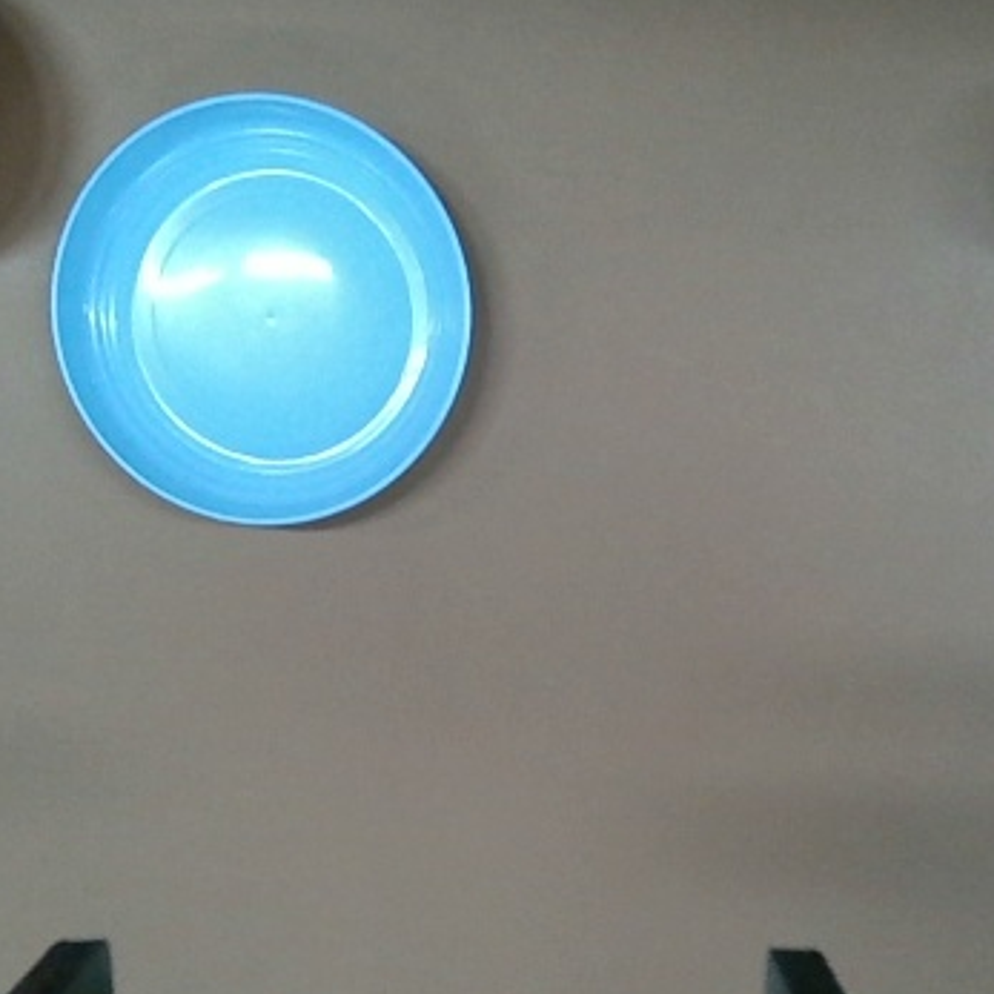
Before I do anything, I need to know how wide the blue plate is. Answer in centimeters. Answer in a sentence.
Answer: The real-world width of the blue plate is close to 19.6 cm.
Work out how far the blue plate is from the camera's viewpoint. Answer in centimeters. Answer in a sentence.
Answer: From where the picture was taken, the blue plate is about 53.1 cm away.
